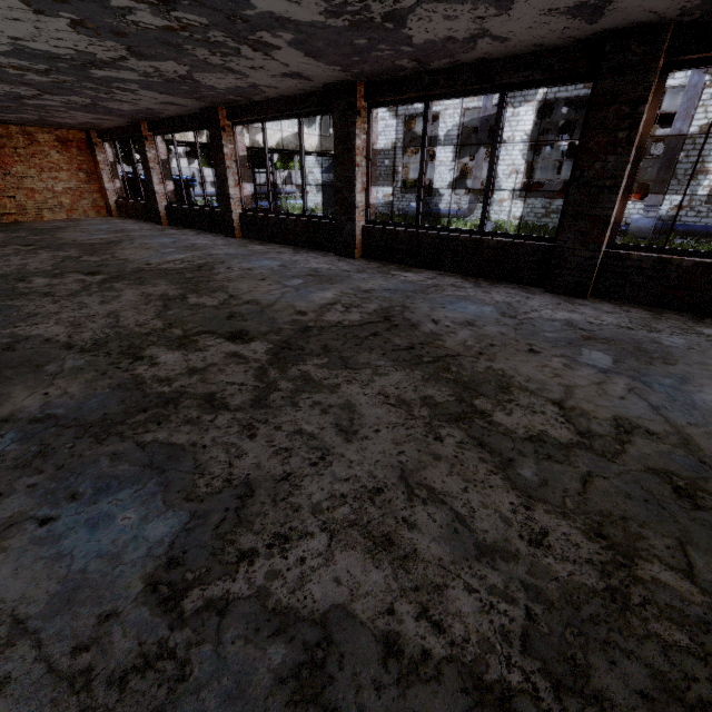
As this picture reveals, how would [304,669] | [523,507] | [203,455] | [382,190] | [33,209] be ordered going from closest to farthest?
[304,669]
[523,507]
[203,455]
[33,209]
[382,190]

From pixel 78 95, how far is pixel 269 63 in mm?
5490

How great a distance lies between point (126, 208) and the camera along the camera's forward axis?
48.7ft

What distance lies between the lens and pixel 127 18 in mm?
4031

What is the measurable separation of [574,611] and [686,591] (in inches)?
21.6

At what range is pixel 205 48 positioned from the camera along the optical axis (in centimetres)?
495

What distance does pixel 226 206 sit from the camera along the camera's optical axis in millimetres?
10180

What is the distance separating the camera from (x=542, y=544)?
1758mm

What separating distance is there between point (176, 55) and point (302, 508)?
6636 mm

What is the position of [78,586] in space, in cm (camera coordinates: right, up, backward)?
(-121, -101, -156)

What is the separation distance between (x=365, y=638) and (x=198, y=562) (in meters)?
0.83

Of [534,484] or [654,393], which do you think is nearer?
[534,484]

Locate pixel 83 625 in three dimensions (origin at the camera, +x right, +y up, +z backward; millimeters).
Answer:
(-1086, -1078, -1422)

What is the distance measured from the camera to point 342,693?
1.24 metres

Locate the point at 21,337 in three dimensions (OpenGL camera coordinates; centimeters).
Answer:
(-369, 20, -393)

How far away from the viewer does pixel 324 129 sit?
30094 millimetres

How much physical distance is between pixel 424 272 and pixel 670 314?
3.74 metres

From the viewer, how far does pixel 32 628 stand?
1.41 m

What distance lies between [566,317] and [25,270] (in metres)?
9.23

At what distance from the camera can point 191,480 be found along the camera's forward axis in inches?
83.0

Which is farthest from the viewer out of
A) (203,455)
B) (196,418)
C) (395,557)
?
(196,418)

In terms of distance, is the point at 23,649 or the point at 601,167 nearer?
the point at 23,649
